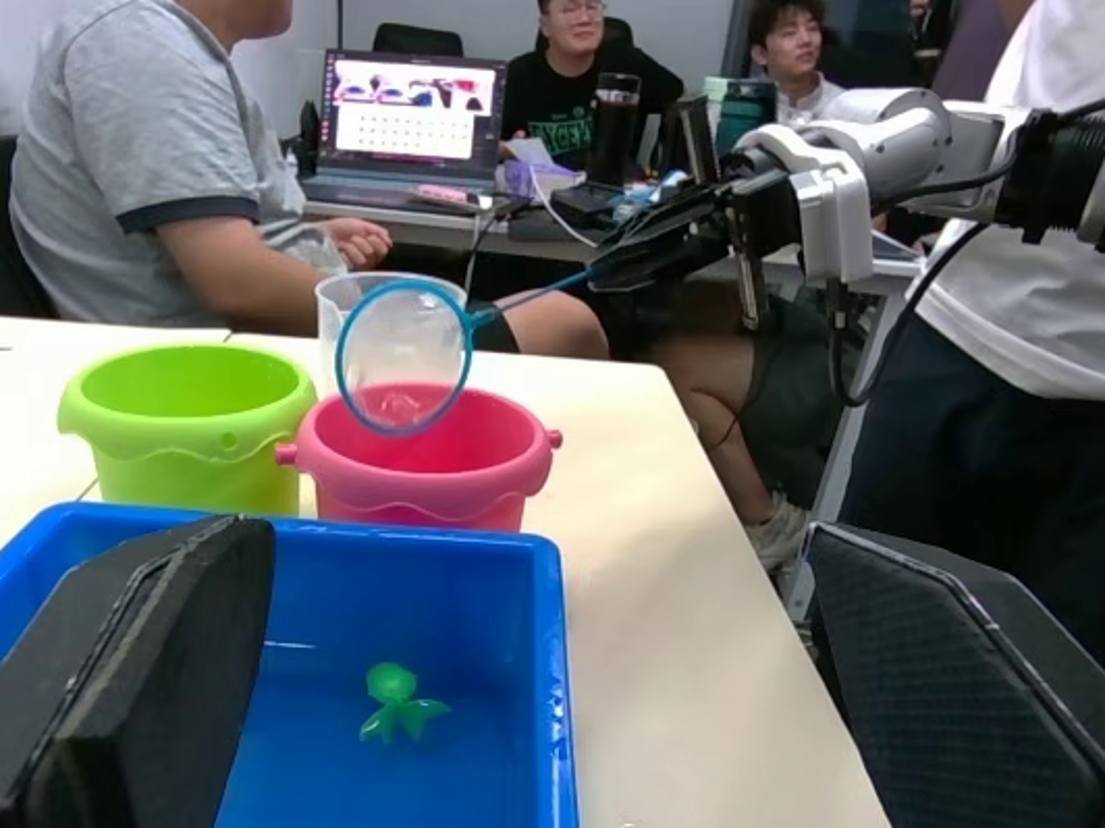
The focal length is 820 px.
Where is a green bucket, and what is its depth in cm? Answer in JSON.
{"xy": [181, 422], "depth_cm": 35.7}
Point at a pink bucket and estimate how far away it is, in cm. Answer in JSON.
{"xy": [468, 474], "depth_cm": 33.6}
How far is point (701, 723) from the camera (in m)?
0.35
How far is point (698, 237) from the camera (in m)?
0.43
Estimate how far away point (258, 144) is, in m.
1.00
